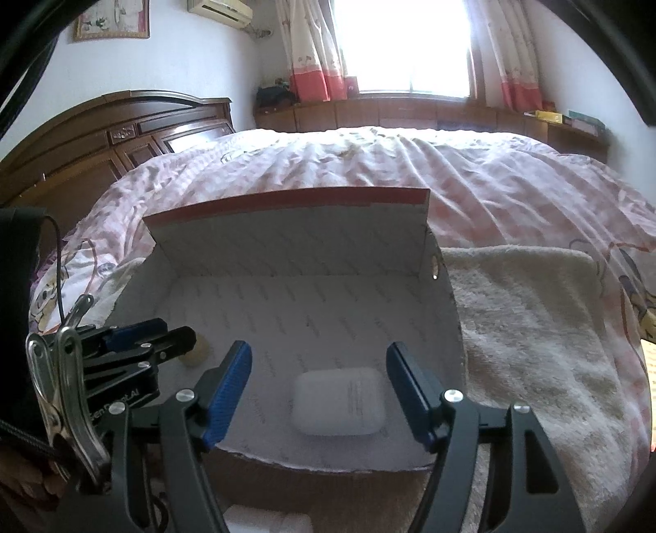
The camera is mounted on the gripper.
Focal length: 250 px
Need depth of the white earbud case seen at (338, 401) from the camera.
13.3 cm
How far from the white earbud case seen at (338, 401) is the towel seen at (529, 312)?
18.1 cm
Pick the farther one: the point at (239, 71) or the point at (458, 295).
the point at (239, 71)
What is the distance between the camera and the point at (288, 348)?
18.5 cm
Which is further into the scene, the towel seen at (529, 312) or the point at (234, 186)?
the point at (234, 186)
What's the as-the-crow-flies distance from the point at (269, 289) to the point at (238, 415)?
12.0 cm
